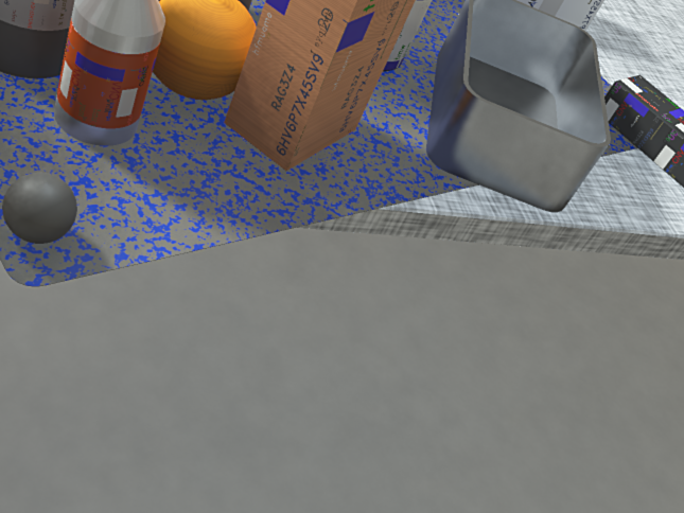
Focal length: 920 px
Q1. Need depth of the ball at 39,208 from the camera. (Unit: inches) Round it.
A1. 20 inches.

Q2. Work out how far the point at 532,495 is from the camera's viewpoint. (Unit: inches) Round it.
A2. 58 inches.

Q3. Guess how far the bin at 523,81 is from the lens. (Unit: inches) Round it.
A3. 35 inches.

Q4. What distance separates the point at 435,95 from the camera? (Unit: inches) Round it.
A4. 31 inches.

Q5. How much more distant from the viewpoint is the point at 548,45 than the point at 304,20? (Unit: inches) Round it.
A5. 10 inches.

Q6. camera to the point at 180,506 distance pls
(Unit: inches) Round it.
A6. 49 inches.

Q7. Please compute the straight-line distance between the point at 180,506 and the point at 548,45. (Unit: inches) Round it.
A7. 30 inches.

Q8. Give me the range from the camera to the point at 267,15. (Unit: inches) Round it.
A8. 24 inches.

